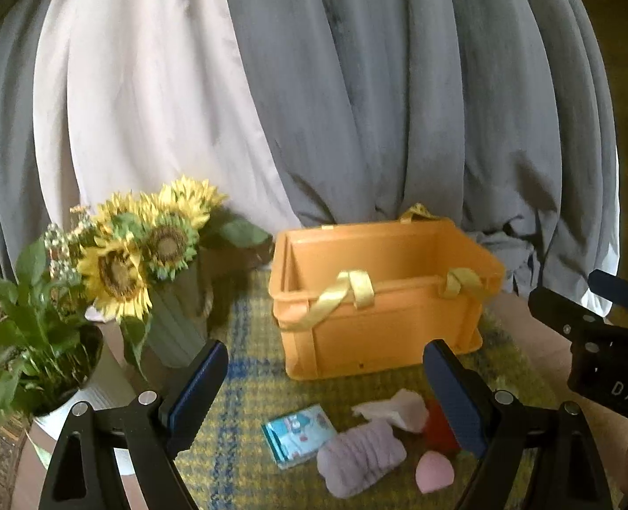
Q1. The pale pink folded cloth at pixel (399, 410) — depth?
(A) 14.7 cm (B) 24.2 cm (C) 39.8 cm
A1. (B)

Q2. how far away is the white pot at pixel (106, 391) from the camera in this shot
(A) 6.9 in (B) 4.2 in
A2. (A)

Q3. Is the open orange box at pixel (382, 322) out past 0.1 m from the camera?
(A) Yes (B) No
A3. (A)

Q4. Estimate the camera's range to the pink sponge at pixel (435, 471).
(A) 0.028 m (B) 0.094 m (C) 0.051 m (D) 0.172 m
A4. (D)

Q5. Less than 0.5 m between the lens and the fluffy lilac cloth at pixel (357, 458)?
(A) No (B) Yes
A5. (B)

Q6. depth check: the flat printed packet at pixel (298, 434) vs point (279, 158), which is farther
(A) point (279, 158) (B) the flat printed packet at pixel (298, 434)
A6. (A)

